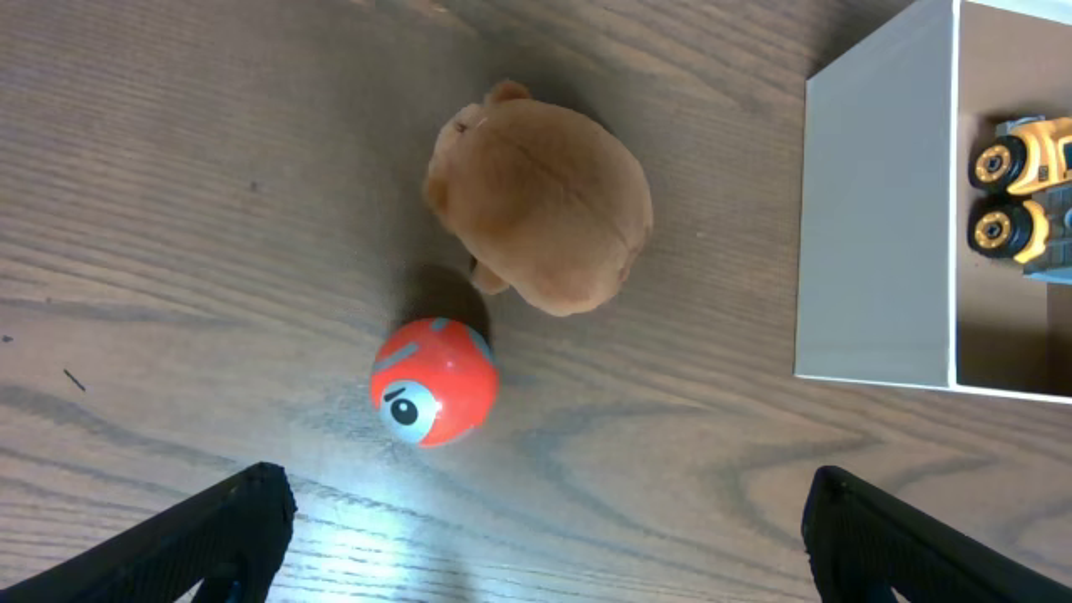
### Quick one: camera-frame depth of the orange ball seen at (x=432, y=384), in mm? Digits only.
227

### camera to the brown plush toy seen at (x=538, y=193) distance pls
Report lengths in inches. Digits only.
8.8

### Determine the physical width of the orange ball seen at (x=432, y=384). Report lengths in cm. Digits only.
5.5

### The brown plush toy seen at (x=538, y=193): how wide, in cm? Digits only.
10.3

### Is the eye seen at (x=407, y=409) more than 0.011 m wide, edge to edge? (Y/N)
Y.

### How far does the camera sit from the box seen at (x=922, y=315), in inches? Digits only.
9.2

